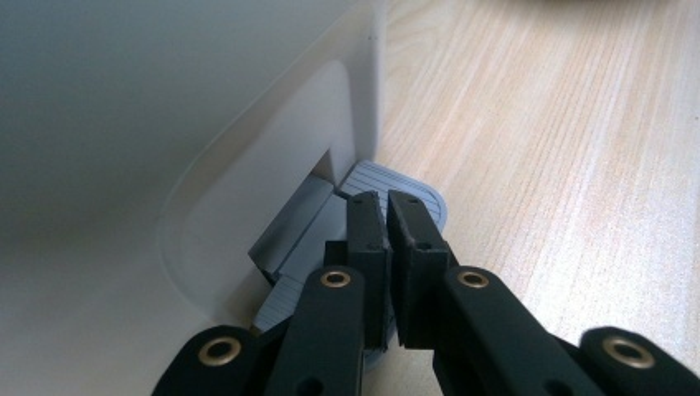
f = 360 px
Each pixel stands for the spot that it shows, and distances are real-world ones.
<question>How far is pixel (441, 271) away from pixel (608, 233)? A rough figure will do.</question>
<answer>They're about 8 centimeters apart.</answer>
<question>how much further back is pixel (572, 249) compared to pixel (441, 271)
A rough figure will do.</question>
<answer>Pixel (572, 249) is farther by 5 centimeters.</answer>
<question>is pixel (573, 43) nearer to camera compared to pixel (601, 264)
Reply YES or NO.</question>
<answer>NO.</answer>
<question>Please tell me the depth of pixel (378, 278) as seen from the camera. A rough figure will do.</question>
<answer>Approximately 8 centimeters.</answer>
